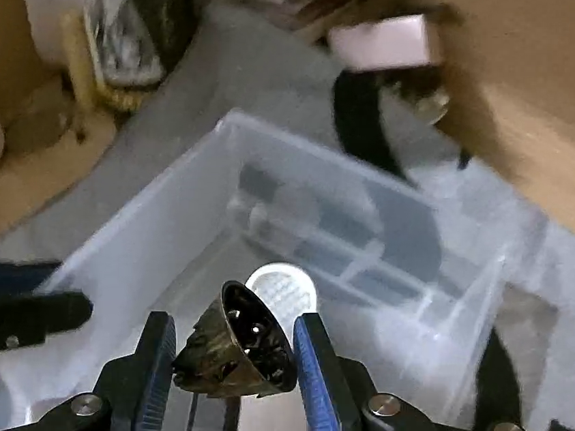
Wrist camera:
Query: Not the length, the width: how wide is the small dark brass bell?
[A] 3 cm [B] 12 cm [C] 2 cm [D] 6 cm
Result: [A]
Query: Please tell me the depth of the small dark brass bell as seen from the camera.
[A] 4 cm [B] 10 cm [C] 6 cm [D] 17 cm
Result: [B]
